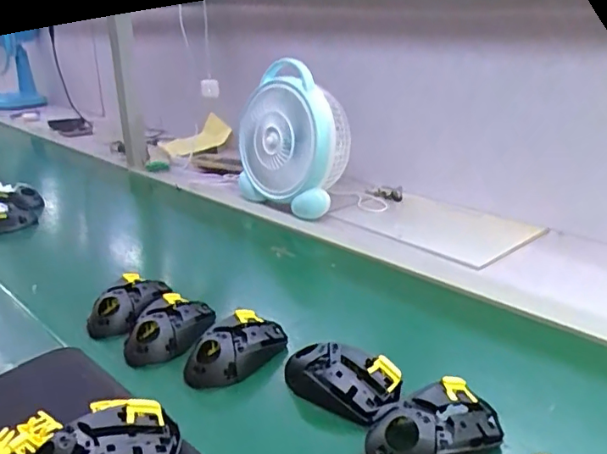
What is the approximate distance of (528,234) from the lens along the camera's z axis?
86.1cm

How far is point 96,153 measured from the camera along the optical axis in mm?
1366

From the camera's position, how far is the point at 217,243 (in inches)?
45.46

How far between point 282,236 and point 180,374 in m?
0.471

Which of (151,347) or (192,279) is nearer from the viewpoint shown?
(151,347)

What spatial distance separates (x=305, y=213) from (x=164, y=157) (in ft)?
1.533

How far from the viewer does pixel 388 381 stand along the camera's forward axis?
19.33 inches

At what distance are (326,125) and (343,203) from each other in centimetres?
21.9

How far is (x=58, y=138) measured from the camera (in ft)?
4.921

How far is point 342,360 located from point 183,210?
26.76 inches

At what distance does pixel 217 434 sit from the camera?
1.523 feet

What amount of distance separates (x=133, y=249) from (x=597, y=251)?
35.42 inches

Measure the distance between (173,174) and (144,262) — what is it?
0.737 ft

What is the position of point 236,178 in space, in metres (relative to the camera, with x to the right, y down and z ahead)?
(-0.137, -0.101, 1.097)

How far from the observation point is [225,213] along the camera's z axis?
105.4 centimetres

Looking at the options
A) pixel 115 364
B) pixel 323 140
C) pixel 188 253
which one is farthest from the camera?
pixel 188 253

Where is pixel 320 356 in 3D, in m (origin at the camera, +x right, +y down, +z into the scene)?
(0.016, 0.124, 0.511)

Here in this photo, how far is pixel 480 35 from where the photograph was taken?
3.399 feet

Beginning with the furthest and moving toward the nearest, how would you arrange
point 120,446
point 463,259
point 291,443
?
point 463,259 → point 291,443 → point 120,446

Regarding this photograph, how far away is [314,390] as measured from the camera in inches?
19.38

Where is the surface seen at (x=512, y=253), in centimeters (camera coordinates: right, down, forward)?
(31.2, 4.0, 79.5)

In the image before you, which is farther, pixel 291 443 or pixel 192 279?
pixel 192 279
